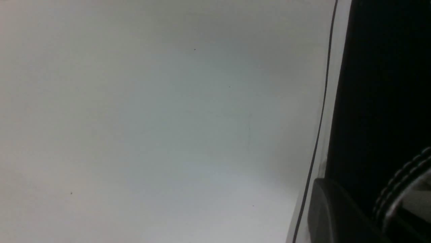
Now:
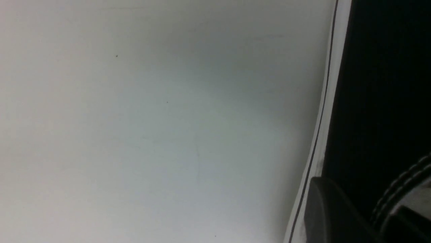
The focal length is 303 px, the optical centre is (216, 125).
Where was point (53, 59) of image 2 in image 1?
[145, 49]
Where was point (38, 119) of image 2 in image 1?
[128, 94]
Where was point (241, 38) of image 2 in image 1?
[288, 46]
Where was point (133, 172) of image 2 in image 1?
[198, 140]
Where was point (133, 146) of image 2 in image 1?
[200, 120]
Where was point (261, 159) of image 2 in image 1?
[296, 138]
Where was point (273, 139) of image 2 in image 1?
[307, 123]
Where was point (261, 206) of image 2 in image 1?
[294, 174]
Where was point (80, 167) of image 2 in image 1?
[157, 134]
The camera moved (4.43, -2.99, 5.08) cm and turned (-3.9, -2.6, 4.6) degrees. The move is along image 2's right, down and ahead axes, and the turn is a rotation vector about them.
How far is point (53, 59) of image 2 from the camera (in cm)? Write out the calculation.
Same point in image 1: (145, 49)
Lens distortion: small
Corrected for the turn = (145, 49) rotated by (3.9, 2.6, -4.6) degrees = (151, 33)
Shift in x = 151 - 53 = 98 px
Pixels from centre = 151 - 216 = -65 px
Depth = (focal length × move right - pixels from centre × move ahead) / shift = (303 × 4.43 - (-65) × 5.08) / 98 = (1342.29 - (-330.2)) / 98 = 1672.49 / 98 = 17.1 cm
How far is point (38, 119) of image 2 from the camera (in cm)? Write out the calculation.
Same point in image 1: (128, 94)
Lens distortion: small
Corrected for the turn = (128, 94) rotated by (3.9, 2.6, -4.6) degrees = (139, 80)
Shift in x = 139 - 38 = 101 px
Pixels from centre = 139 - 216 = -77 px
Depth = (focal length × move right - pixels from centre × move ahead) / shift = (303 × 4.43 - (-77) × 5.08) / 101 = (1342.29 - (-391.16)) / 101 = 1733.45 / 101 = 17.2 cm
